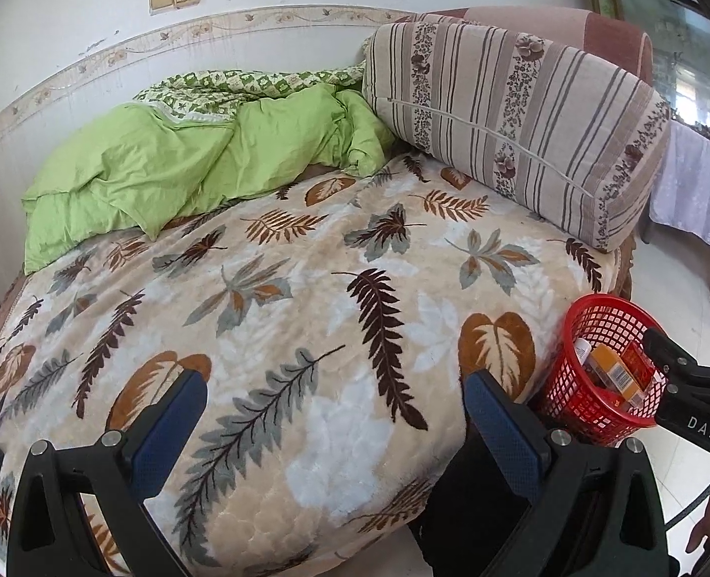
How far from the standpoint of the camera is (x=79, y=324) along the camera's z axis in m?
0.330

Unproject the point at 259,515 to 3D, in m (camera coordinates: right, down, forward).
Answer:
(-0.074, 0.183, 0.186)

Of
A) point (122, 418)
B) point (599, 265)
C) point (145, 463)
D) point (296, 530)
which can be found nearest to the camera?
point (145, 463)

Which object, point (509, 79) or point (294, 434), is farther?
point (509, 79)

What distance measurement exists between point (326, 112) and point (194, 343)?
67.0 cm

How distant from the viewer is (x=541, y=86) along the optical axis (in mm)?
372

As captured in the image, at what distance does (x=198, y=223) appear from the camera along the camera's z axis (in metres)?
0.593

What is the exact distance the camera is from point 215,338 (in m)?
0.332

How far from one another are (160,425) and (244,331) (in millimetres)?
279

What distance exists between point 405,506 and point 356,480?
104mm

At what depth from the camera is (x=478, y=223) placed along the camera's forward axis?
1.686 ft

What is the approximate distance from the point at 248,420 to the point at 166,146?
2.110 feet

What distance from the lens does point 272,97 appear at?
76.6cm

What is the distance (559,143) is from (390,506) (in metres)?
0.567

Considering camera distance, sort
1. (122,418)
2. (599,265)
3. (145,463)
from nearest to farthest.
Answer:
(145,463), (122,418), (599,265)

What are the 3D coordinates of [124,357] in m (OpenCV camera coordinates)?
(-0.290, 0.090, 0.299)

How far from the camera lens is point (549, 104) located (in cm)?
37.5

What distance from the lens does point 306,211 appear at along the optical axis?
58.6 centimetres

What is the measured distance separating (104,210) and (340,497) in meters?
0.711

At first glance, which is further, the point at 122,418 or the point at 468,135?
the point at 468,135

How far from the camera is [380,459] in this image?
0.754 ft

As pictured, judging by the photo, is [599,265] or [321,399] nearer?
[321,399]

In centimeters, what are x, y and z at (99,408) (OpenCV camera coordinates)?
(-28.4, 13.8, 23.3)
